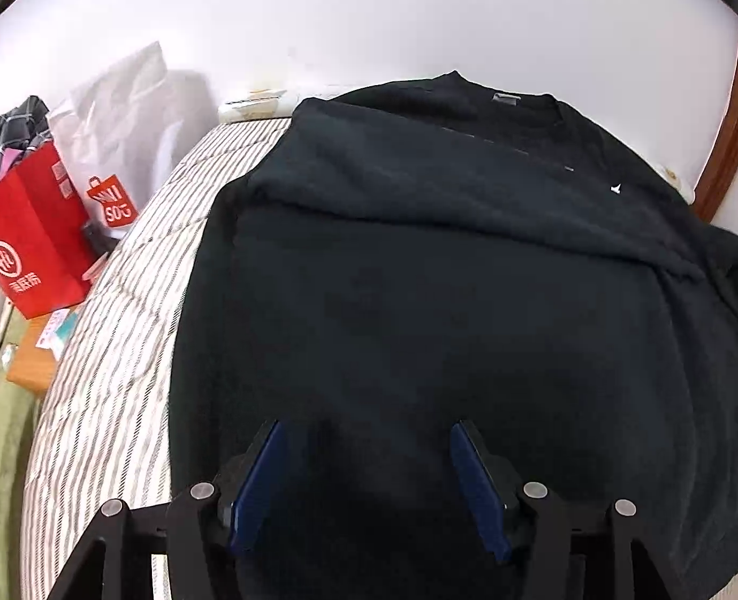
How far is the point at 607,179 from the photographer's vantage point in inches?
13.11

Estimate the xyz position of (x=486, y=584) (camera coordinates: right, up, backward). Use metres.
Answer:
(0.048, -0.111, -0.087)

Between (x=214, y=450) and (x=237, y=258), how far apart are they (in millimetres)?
118

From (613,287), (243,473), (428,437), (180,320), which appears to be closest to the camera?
(243,473)

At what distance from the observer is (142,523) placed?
5.4cm

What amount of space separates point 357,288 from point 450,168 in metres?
0.159

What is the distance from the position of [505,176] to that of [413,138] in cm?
10.1

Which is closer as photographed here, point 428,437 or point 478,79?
point 428,437

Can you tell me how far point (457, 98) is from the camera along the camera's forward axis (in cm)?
35.5

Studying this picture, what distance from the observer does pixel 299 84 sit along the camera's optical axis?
15.32 inches

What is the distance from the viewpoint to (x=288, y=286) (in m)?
0.180

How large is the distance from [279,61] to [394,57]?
0.160m

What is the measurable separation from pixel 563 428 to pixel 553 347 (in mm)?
49

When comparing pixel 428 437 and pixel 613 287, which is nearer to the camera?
pixel 428 437

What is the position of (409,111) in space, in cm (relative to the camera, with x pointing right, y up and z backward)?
(5.1, 23.6, -35.8)

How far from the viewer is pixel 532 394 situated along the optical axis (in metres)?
0.145

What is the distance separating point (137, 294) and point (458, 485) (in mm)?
229

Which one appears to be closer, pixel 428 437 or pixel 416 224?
pixel 428 437

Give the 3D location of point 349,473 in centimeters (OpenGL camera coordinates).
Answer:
(-0.8, -6.9, -11.8)

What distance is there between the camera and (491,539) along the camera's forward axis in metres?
0.061

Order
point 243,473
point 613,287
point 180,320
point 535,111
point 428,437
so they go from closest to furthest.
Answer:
1. point 243,473
2. point 428,437
3. point 180,320
4. point 613,287
5. point 535,111

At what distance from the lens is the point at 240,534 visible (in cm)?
5.8

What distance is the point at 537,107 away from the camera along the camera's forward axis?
14.27 inches
